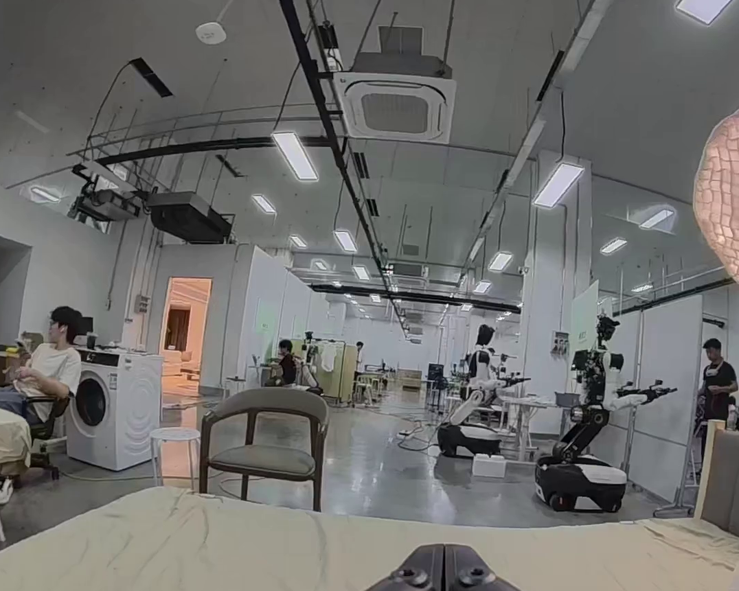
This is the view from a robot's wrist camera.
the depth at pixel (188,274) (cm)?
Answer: 774.2 cm or so.
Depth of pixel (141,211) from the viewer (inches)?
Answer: It's roughly 285.9 in from the lens.
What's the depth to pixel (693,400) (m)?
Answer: That's 2.142 m.
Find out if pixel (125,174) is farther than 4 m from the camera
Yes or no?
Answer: yes
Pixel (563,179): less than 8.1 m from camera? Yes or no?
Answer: yes
